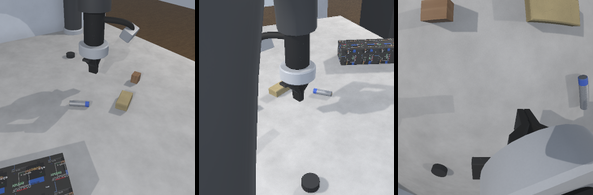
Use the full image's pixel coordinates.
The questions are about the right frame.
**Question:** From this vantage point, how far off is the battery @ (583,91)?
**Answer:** ~15.5 centimeters

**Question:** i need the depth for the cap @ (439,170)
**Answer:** ~20.9 centimeters

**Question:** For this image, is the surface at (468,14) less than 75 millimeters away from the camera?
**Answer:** nope

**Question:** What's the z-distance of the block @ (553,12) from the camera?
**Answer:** ~10.6 centimeters

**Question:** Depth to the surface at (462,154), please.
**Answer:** ~20.6 centimeters

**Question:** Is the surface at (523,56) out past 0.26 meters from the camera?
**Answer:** nope

